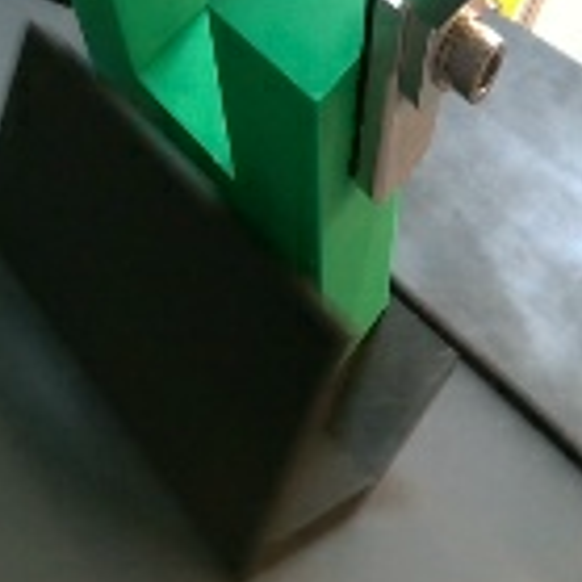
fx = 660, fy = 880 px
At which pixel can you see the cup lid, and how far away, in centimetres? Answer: I can't spot any cup lid.
Tell me how far into the scene the point at [207, 571] sits, measured from the camera. (Unit: centimetres) Use a full sentence. Answer: From where the picture was taken, the point at [207, 571] is about 14.0 centimetres away.
What distance is the point at [437, 35] from the camera at, in centimetres? Use a full sentence. Answer: The point at [437, 35] sits 10.6 centimetres from the camera.
Any dark fixture in view? Answer: yes
